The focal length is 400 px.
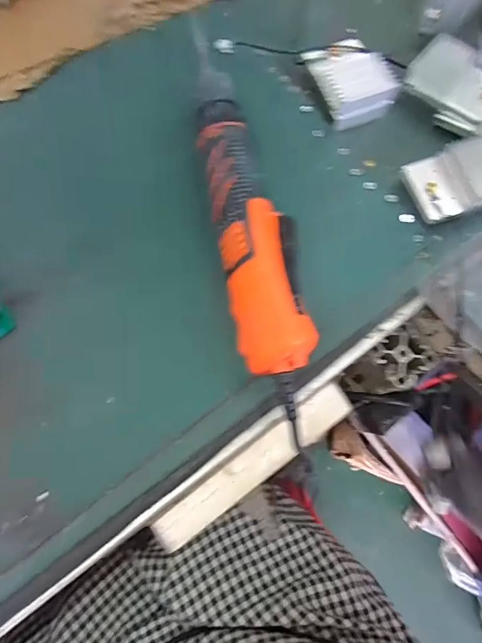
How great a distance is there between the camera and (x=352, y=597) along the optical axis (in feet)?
1.224

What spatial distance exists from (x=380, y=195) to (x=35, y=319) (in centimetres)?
27.3

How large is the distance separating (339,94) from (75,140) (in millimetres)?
210

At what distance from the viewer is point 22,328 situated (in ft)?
0.909

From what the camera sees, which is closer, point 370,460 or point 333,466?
point 370,460

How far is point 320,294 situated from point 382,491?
2.844 ft

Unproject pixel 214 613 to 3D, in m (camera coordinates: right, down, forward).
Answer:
(-0.025, 0.271, 0.369)

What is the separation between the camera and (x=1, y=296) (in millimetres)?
279

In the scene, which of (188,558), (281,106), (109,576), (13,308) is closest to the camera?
(13,308)

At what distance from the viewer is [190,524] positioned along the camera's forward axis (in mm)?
297

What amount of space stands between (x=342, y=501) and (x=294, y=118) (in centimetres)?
92.2

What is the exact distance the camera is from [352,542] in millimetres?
956

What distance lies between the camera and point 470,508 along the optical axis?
428 mm

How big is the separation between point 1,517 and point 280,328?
21.4cm

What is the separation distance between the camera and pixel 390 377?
30.6 centimetres

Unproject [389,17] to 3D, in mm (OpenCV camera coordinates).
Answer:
(129, -262, 344)

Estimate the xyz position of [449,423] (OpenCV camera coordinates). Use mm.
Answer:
(244, 119, 464)

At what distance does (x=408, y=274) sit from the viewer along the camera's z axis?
29.1 cm

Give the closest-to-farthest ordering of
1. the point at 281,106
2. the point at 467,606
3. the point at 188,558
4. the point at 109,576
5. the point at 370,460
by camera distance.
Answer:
the point at 281,106 → the point at 188,558 → the point at 109,576 → the point at 370,460 → the point at 467,606

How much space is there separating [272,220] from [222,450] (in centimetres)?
15.7

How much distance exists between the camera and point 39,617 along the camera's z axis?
456mm

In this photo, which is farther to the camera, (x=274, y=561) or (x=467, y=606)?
(x=467, y=606)

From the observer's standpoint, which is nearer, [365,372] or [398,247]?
[398,247]
